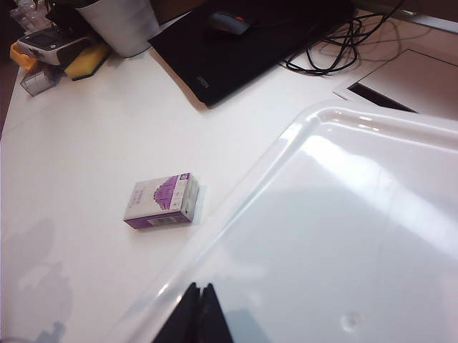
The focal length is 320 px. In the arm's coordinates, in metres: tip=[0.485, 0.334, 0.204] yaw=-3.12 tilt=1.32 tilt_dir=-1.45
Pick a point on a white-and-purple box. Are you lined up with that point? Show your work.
White-and-purple box: pixel (161, 202)
Going straight down, the gripper lands: below the image
Error right in the image ≈ -0.131 m
Error up in the image ≈ 0.176 m
Image right, in the arm's axes = (cos(yaw), sin(yaw)) = (cos(-3.12), sin(-3.12)) = (-1.000, -0.022)
Image up, in the arm's axes = (-sin(yaw), cos(yaw)) = (0.022, -1.000)
Move = error right · image right + error up · image up = -0.131 · (-1.000, -0.022) + 0.176 · (0.022, -1.000) = (0.135, -0.173) m
Goal = tip + move = (0.485, 0.334) + (0.135, -0.173) = (0.620, 0.161) m
Distance to move = √(0.135² + (-0.173)²) = 0.219 m
Lined up (within 0.02 m)? 0.219 ≥ 0.02, so no
